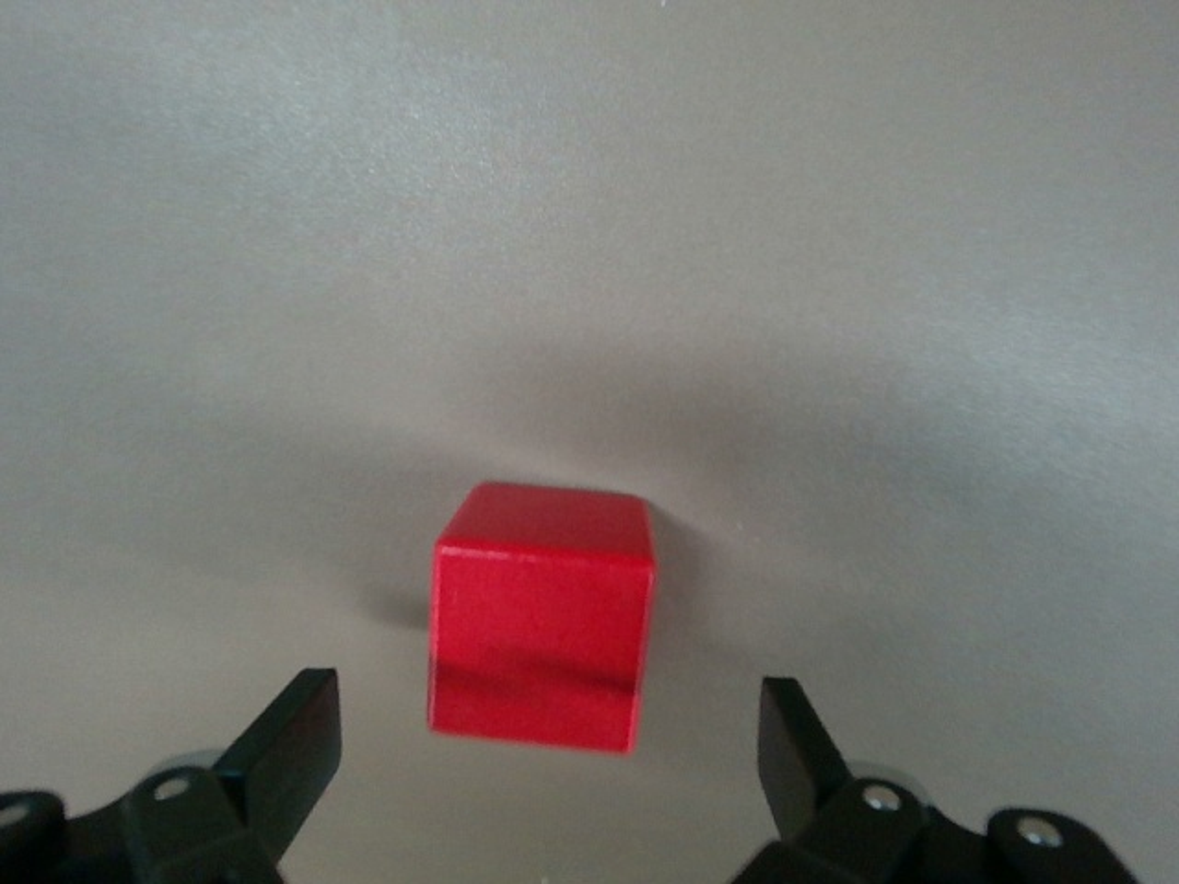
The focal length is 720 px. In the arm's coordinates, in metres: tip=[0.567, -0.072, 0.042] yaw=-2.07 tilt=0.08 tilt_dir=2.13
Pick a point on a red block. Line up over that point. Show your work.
Red block: pixel (538, 617)
Going straight down, the gripper lands at: (550, 718)
Gap right in the picture ~ -0.002 m
Gap up in the picture ~ 0.025 m
Picture right, in the arm's axes = (cos(yaw), sin(yaw)) = (cos(-2.07), sin(-2.07)) = (-0.479, -0.878)
Picture up, in the arm's axes = (-sin(yaw), cos(yaw)) = (0.878, -0.479)
Move = gap right * picture right + gap up * picture up = -0.002 * (-0.479, -0.878) + 0.025 * (0.878, -0.479) = (0.023, -0.010) m
Goal = tip + move = (0.567, -0.072) + (0.023, -0.010) = (0.590, -0.082) m
Distance to move = sqrt(0.023**2 + (-0.010)**2) = 0.025 m
Lined up already (within 0.02 m)? 0.025 >= 0.02, so no
